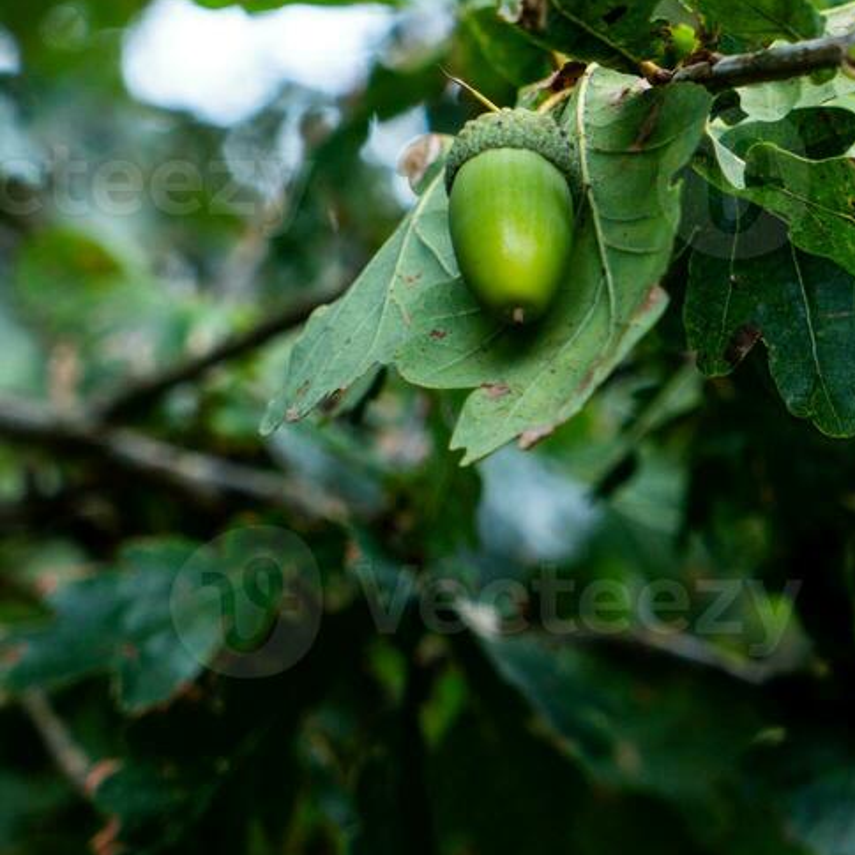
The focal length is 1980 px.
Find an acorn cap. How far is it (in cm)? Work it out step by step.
Location: (516, 138)
Endpoints: (458, 136), (575, 149)
Apparent size = √((575 - 458)² + (149 - 136)²) = 118 px
Physical size ≈ 1.6 cm
Depth = focal length × physical size / apparent size = 1980 × 1.6 / 118 = 26.8 cm
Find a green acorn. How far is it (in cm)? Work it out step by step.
Location: (513, 211)
Endpoints: (511, 110), (516, 324)
Apparent size = √((516 - 511)² + (324 - 110)²) = 214 px
Physical size ≈ 2.8 cm
Depth = focal length × physical size / apparent size = 1980 × 2.8 / 214 = 25.9 cm
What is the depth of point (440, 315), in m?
0.267
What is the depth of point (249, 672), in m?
0.391
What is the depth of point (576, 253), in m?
0.263
